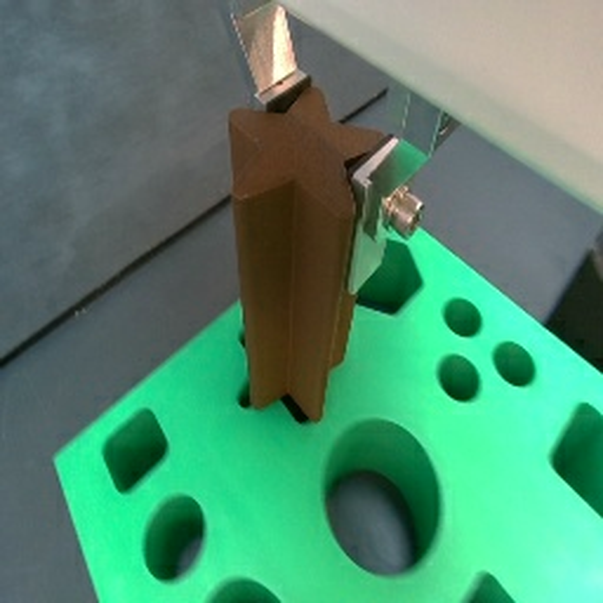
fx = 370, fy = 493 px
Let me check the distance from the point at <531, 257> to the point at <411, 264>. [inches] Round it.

5

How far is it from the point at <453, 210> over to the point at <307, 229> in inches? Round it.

10

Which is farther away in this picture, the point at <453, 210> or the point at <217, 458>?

point at <453, 210>

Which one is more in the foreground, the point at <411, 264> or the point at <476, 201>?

point at <411, 264>

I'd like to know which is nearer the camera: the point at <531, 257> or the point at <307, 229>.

point at <307, 229>

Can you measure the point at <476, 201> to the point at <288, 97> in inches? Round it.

10

